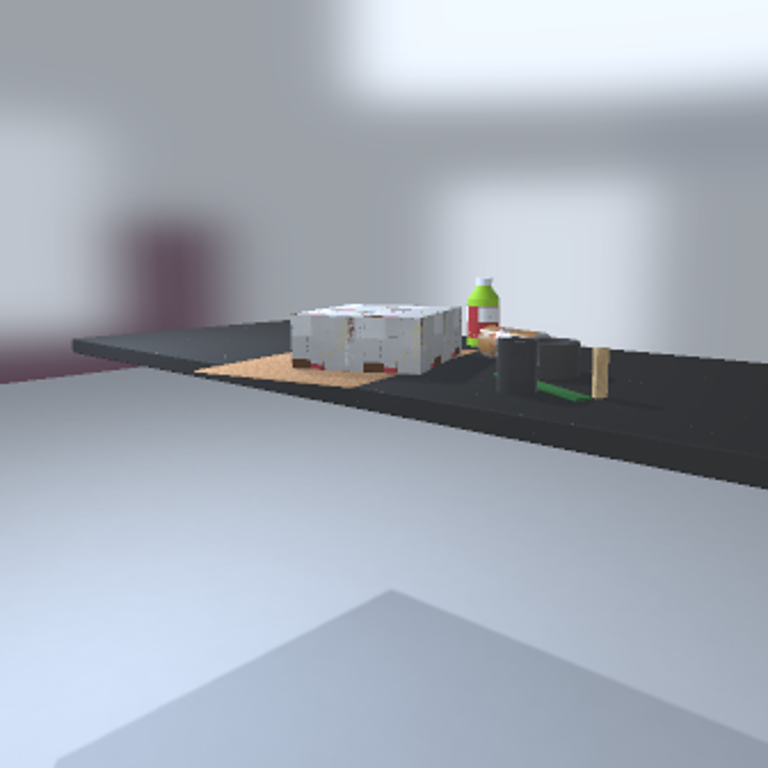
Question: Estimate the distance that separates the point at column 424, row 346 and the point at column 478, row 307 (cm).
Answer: Approximately 32.8 cm.

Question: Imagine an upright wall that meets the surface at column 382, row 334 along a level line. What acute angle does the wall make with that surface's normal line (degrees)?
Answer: Approximately 90°.

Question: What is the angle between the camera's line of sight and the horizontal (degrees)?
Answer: Approximately 10°.

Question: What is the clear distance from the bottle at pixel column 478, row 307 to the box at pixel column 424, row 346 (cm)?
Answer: Approximately 10.9 cm.

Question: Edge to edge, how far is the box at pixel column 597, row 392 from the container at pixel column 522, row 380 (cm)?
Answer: Approximately 7.0 cm.

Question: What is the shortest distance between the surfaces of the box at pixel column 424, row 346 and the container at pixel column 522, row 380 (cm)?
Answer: Approximately 14.8 cm.

